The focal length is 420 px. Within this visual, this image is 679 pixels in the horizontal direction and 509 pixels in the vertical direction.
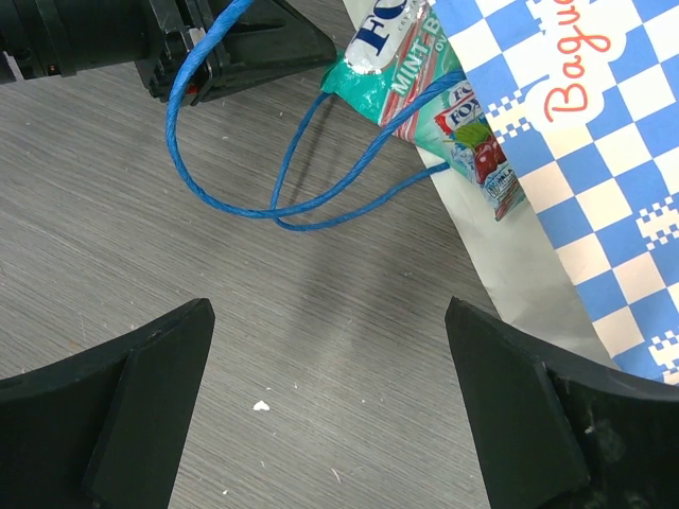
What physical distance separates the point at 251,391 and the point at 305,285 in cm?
7.9

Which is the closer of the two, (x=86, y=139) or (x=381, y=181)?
(x=381, y=181)

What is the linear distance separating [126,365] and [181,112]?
25.0 centimetres

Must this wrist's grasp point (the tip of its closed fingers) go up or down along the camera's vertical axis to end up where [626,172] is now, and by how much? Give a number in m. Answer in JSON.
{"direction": "up", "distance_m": 0.044}

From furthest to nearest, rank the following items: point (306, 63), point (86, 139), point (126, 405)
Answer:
point (86, 139)
point (306, 63)
point (126, 405)

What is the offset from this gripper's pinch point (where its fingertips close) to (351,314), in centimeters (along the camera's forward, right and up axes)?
(12.0, 1.4, -1.8)

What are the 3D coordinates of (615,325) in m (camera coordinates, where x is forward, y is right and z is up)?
(0.129, 0.088, -0.021)

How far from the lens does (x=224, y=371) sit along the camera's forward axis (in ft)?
0.916

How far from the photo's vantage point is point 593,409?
66 millimetres

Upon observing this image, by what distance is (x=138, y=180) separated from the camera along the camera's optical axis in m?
0.297

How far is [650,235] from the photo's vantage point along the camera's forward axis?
12.6 cm

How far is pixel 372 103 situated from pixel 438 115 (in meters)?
0.041

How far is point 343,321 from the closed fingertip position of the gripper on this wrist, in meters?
0.123

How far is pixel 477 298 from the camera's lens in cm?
25.8

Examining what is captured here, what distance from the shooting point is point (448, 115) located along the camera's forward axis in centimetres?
23.0

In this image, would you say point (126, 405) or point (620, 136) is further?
point (620, 136)

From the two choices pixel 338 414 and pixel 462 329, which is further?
pixel 338 414

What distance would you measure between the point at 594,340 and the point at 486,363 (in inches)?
7.02

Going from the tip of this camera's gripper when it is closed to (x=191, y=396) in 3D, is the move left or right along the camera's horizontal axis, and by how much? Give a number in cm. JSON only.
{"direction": "left", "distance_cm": 4.2}

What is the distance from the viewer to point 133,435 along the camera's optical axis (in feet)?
0.304

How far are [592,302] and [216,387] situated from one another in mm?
231

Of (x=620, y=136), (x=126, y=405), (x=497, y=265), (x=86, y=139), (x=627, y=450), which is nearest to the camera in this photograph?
(x=627, y=450)

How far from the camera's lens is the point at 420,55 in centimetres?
23.7

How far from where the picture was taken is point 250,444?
27.4 cm

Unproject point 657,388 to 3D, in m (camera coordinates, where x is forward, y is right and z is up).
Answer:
(0.070, 0.055, -0.022)

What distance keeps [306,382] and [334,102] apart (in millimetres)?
186

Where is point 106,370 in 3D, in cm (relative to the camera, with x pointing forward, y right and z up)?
(8.3, -4.6, -2.2)
